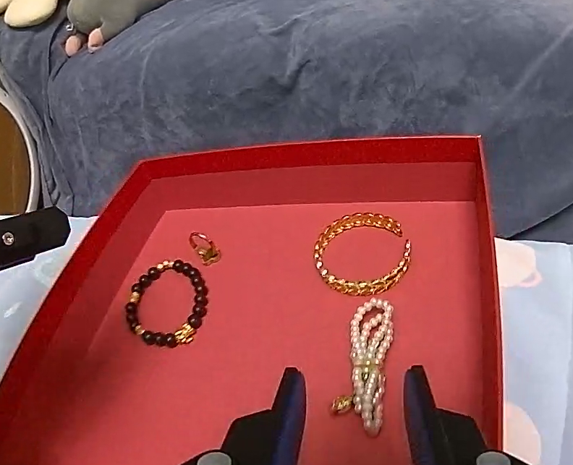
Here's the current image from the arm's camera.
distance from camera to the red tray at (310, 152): 0.28 m
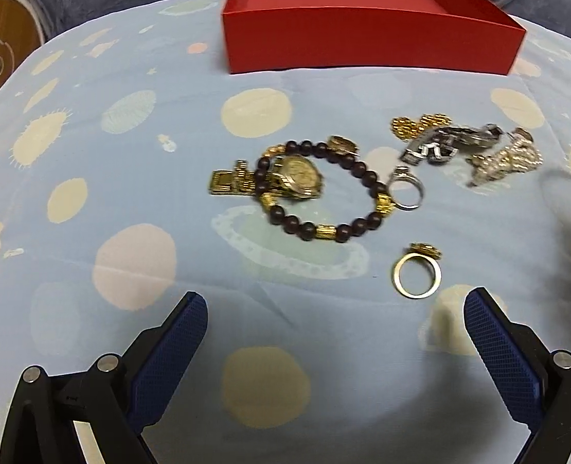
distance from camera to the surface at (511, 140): 0.17 m
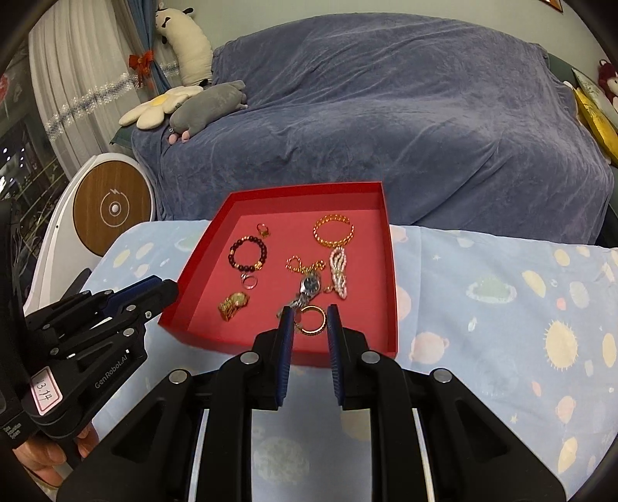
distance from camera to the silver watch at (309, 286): 0.26 m
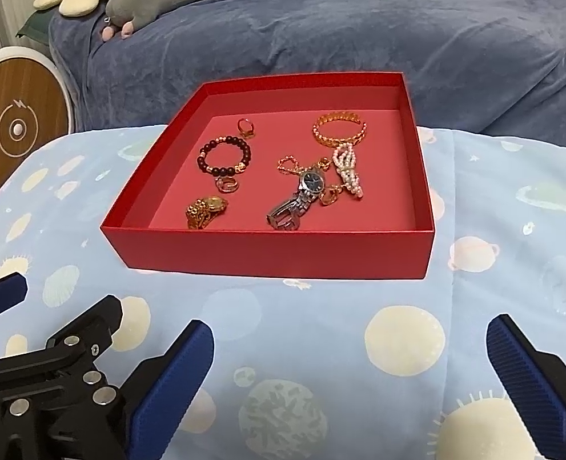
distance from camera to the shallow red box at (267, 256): 0.23 m
